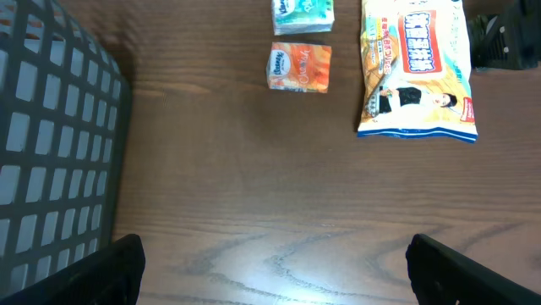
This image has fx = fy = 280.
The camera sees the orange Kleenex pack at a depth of 32.5 cm.
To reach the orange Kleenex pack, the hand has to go right.
